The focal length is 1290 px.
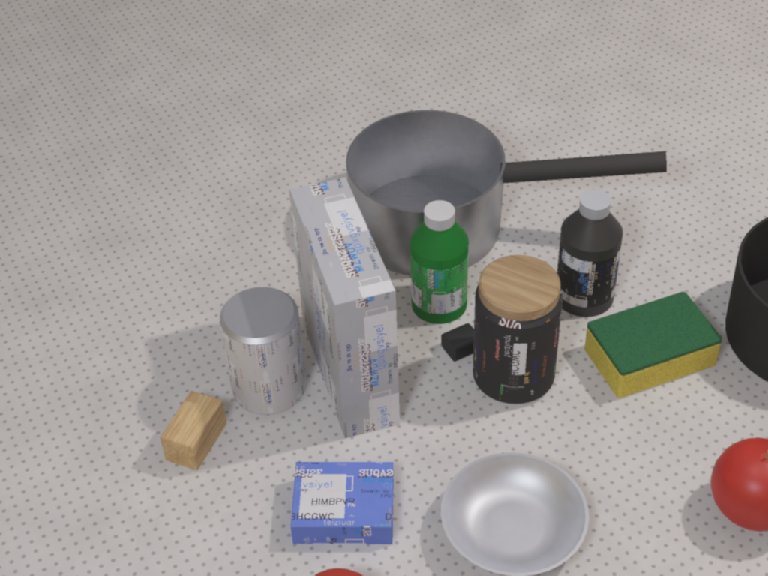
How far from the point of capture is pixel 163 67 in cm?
166.7

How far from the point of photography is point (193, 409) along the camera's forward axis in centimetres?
122.1

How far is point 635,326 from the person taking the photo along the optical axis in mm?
1275

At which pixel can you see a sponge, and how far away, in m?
[652,343], 1.258 m

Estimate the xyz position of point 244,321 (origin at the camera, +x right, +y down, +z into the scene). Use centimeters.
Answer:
(-12.9, 3.1, 120.0)

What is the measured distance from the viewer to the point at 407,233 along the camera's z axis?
134.5 centimetres

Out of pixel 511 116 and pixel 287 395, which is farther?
pixel 511 116

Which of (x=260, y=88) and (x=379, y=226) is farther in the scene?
(x=260, y=88)

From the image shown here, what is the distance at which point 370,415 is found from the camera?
122.5 centimetres

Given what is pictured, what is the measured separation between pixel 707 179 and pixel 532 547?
1.798 feet

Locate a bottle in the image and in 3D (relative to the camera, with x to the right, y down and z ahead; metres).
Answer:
(589, 256), at (0.203, -0.031, 1.278)

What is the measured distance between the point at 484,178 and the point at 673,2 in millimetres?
473

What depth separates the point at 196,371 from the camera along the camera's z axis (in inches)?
51.34

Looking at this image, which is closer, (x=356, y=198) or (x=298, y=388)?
(x=298, y=388)

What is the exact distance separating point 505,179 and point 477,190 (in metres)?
0.11

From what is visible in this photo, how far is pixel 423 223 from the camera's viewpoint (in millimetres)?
1283

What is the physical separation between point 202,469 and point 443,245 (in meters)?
0.32

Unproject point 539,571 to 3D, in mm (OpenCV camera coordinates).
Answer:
(132, 241, 1099)

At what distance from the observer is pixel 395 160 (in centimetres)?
147.4
